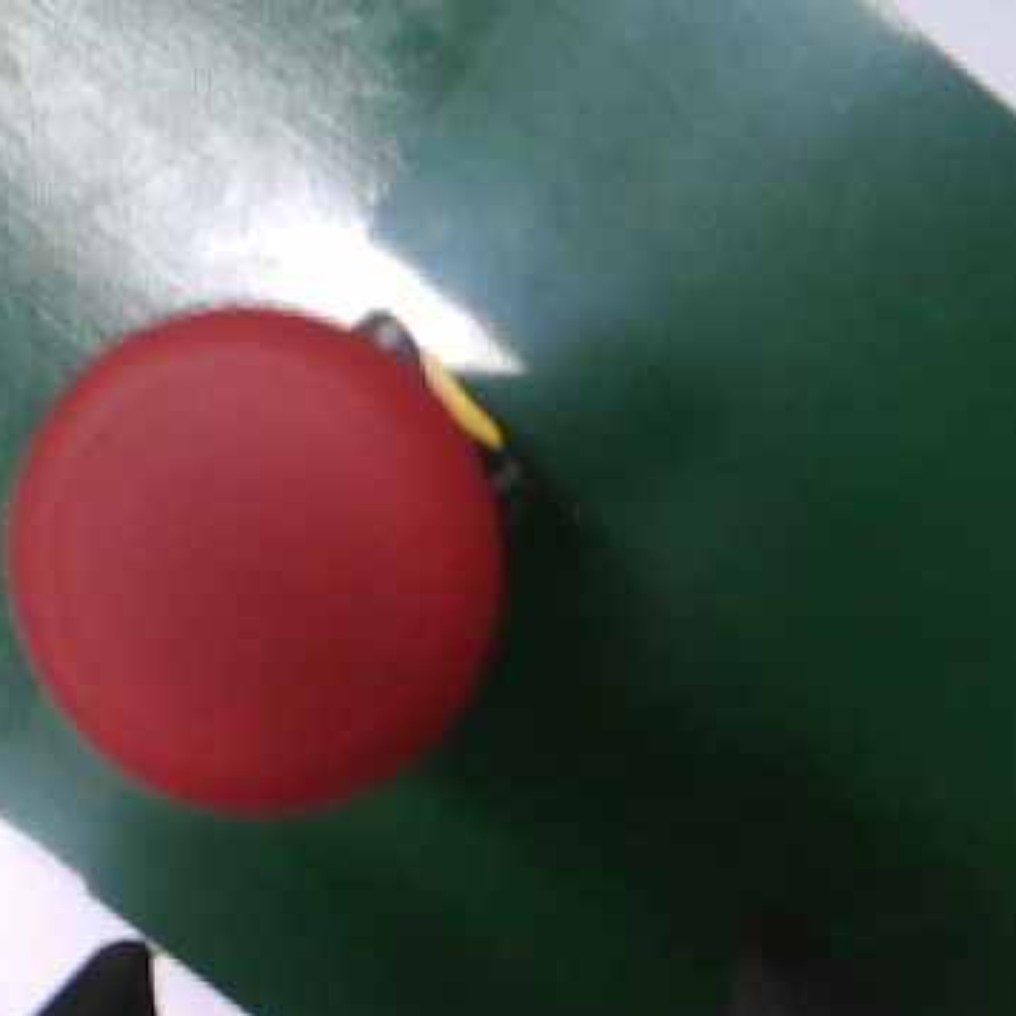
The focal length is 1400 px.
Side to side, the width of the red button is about 37 millimetres.
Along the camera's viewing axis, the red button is 102 millimetres out.
